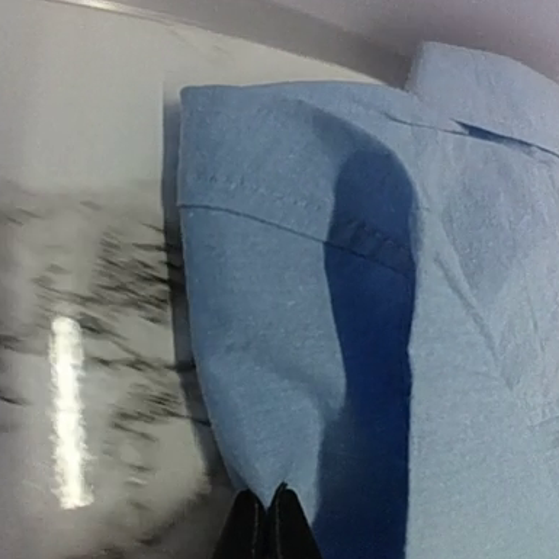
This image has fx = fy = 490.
Input: Is the blue cloth seen at (449, 341) located right or left of the gripper in the camera view?
Output: right
Input: vertically in the picture, does the blue cloth seen at (449, 341) go down or up to reach the collar seen at (481, 87)?
Output: up
Input: Is the collar seen at (481, 87) to the right of the gripper?
Output: yep
Input: Does the gripper overshoot the collar seen at (481, 87) with its fingertips when it advances 19 centimeters in its pointing direction?
Output: yep
